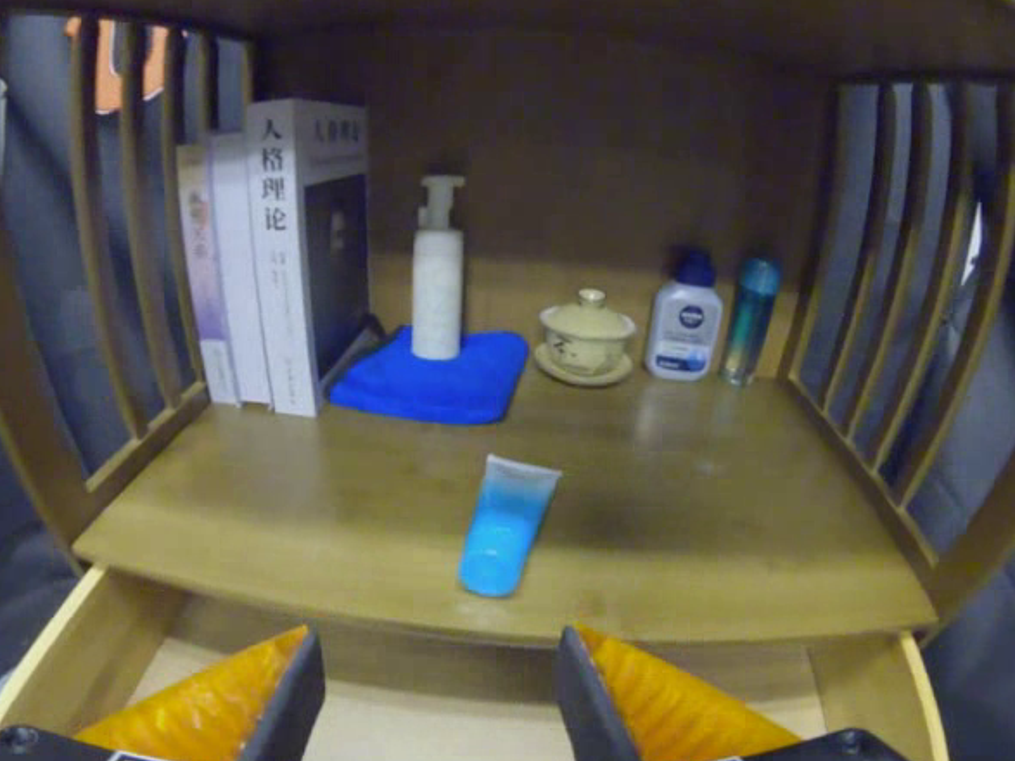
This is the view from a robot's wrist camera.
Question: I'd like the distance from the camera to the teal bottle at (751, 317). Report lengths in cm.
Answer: 46.6 centimeters

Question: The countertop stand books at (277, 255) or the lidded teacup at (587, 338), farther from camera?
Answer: the lidded teacup

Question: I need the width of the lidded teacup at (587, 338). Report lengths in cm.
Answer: 8.1 centimeters

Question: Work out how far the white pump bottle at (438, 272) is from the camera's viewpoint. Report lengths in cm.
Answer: 46.6 centimeters

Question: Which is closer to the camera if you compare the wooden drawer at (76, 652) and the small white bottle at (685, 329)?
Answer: the wooden drawer

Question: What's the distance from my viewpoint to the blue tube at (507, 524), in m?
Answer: 0.280 meters

